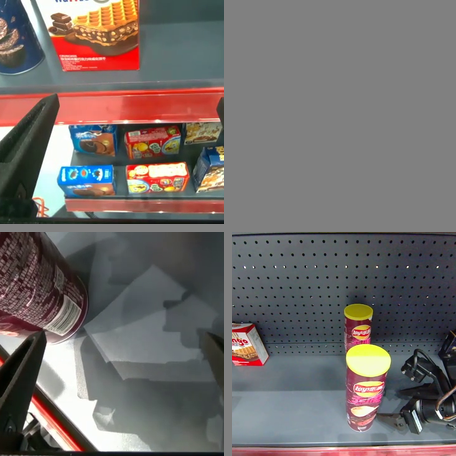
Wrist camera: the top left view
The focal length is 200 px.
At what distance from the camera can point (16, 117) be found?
0.22m

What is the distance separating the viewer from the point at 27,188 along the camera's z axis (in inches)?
3.33

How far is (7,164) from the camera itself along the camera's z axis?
7.6 cm

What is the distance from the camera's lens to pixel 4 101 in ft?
0.71

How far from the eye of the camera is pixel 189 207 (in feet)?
1.49

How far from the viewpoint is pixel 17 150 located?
0.08 metres

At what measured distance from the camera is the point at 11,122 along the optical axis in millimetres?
227

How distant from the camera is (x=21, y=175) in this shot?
7.9cm
